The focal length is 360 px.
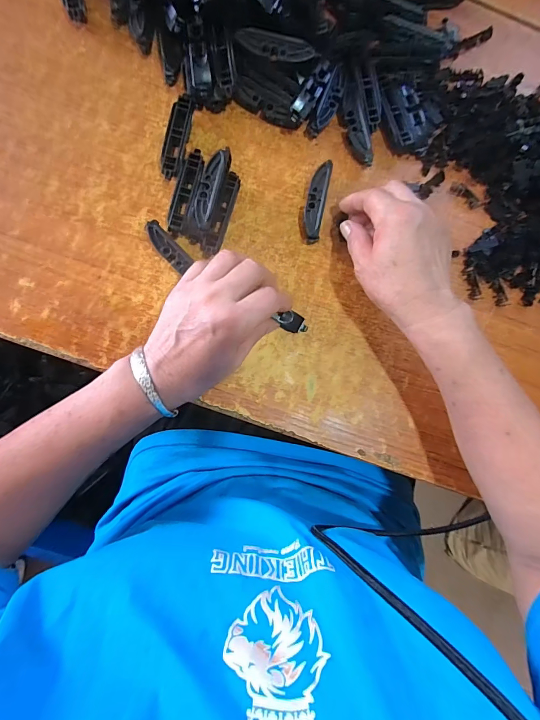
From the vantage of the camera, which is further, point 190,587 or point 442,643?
point 190,587

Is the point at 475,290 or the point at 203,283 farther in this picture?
the point at 475,290

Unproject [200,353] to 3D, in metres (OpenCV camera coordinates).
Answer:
(-0.052, -0.005, 0.273)

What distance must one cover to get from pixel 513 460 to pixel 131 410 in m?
0.289

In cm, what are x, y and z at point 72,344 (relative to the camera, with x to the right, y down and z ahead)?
(-18.1, -1.4, 33.2)

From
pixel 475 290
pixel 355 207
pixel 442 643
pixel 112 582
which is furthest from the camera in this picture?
pixel 475 290

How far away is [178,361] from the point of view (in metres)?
0.278

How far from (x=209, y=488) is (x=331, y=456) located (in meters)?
0.169

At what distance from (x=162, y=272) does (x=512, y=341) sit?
361 millimetres

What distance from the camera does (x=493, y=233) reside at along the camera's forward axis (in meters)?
0.372

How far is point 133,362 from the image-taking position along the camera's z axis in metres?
0.286

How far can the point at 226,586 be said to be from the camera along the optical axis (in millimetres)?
238

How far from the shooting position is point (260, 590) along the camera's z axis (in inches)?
9.38

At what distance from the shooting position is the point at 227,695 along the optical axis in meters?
0.189

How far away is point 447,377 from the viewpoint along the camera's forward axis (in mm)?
284

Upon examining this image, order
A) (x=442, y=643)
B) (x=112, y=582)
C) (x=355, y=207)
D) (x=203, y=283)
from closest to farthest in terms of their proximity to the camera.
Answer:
(x=442, y=643), (x=112, y=582), (x=203, y=283), (x=355, y=207)

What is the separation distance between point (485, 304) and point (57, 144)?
44.7 centimetres

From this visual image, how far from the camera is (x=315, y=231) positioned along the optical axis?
0.347 m

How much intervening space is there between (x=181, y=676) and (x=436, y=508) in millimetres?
913

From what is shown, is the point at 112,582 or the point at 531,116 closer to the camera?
the point at 112,582

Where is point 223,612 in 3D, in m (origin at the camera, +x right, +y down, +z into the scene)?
(-0.029, 0.156, 0.224)

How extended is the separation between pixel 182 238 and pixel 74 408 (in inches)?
7.08

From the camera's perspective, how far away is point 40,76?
0.348 metres
